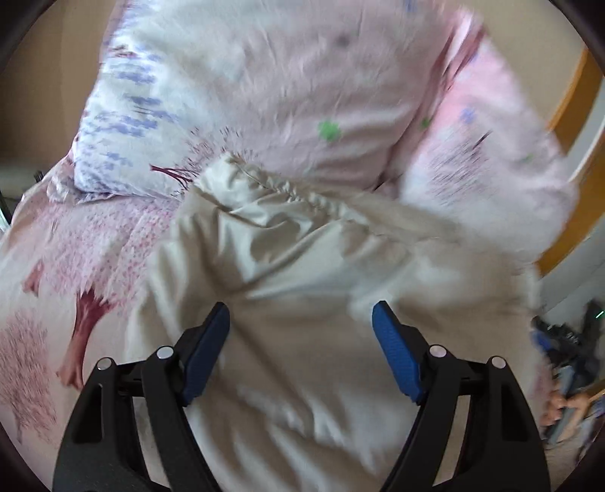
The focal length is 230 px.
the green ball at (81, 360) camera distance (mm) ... Not found.
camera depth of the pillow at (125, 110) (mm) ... 156
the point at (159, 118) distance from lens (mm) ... 168
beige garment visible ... True.
